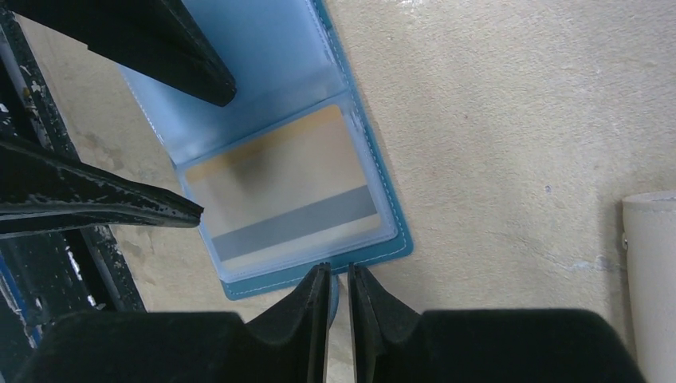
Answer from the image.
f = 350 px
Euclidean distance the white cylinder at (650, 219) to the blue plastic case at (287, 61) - 5.6in.
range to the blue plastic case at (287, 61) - 5.7in.
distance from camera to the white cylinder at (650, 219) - 4.4in.
